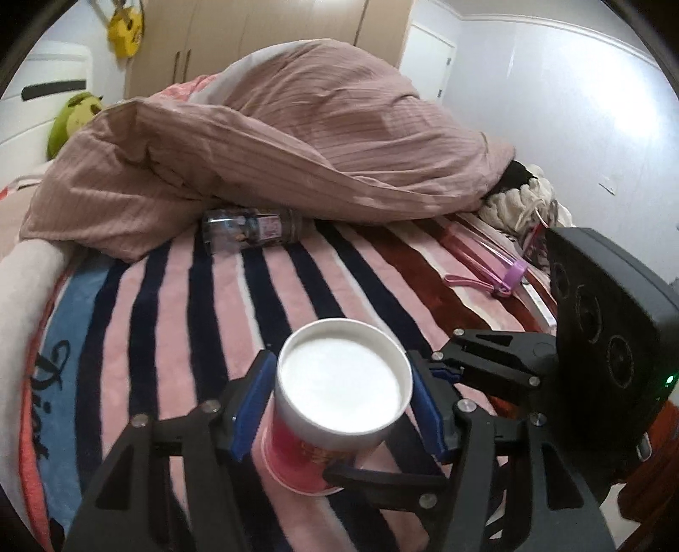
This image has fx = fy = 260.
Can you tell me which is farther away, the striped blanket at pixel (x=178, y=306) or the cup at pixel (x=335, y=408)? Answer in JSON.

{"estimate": "striped blanket"}

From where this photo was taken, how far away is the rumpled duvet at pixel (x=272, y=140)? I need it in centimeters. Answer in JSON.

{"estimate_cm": 28.7}

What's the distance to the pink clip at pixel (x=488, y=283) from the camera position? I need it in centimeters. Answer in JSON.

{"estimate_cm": 40.2}

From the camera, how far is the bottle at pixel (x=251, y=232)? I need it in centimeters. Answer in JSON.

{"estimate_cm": 34.3}

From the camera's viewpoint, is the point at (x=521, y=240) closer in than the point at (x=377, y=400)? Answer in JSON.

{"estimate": false}

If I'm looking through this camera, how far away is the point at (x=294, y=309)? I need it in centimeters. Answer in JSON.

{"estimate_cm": 28.5}

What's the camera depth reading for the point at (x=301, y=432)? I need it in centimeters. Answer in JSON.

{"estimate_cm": 8.5}

